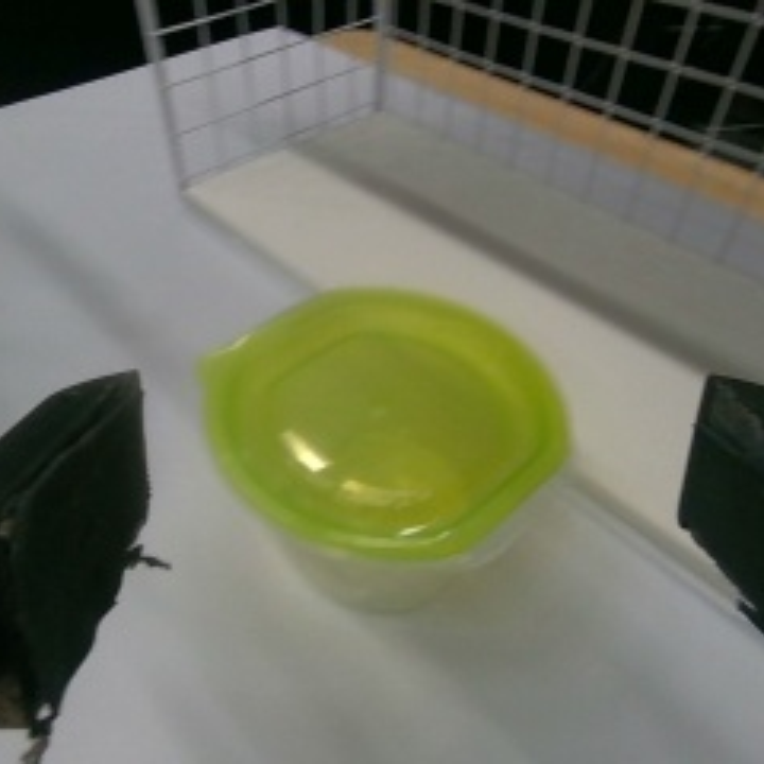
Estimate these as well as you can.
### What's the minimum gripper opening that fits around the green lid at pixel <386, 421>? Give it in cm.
I'd put it at 10.3 centimeters.

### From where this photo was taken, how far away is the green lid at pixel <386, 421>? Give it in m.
About 0.208 meters.

